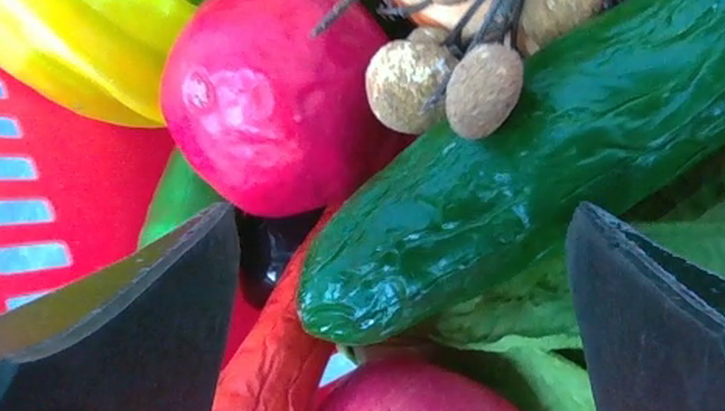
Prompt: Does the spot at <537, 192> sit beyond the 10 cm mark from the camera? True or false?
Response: true

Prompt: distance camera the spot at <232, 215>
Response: 14.6 cm

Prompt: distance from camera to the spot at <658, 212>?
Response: 15.9 cm

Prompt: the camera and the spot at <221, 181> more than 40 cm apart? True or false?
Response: false

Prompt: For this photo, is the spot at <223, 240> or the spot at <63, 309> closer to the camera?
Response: the spot at <63, 309>

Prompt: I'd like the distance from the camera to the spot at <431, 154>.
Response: 15.4 cm

